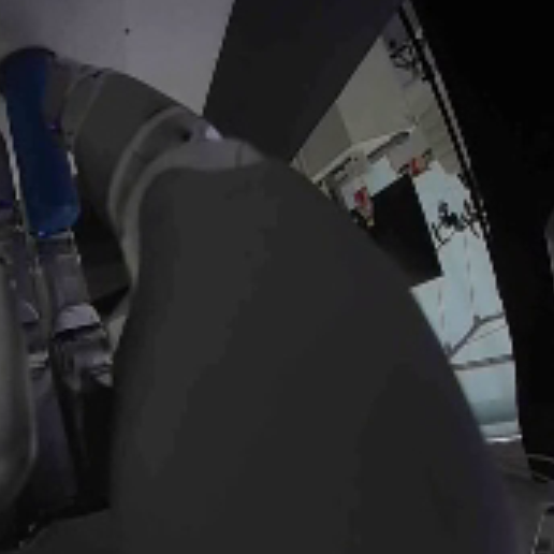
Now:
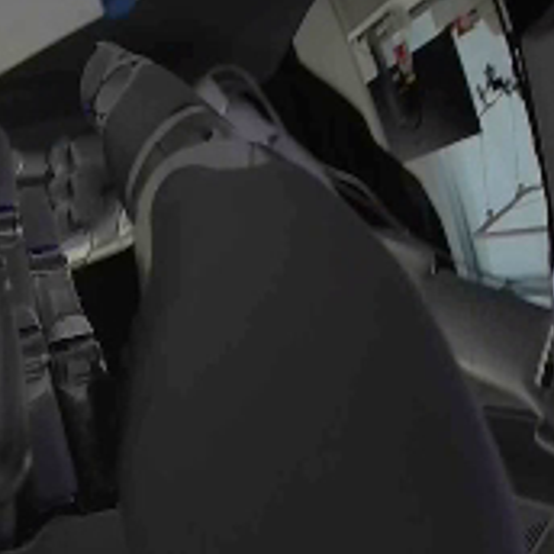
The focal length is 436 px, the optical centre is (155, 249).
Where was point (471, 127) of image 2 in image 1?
[431, 268]
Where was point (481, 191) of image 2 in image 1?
[439, 327]
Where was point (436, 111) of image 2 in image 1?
[395, 255]
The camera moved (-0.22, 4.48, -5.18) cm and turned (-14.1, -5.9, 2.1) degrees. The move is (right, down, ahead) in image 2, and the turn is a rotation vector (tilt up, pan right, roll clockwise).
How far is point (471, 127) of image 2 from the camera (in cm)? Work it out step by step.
Same point in image 1: (431, 268)
Lens distortion: too large to triangulate
Depth by eye ≈ 141.2 cm
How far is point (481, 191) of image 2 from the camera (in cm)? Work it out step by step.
Same point in image 1: (439, 327)
Lens distortion: too large to triangulate
Depth by eye ≈ 325.6 cm
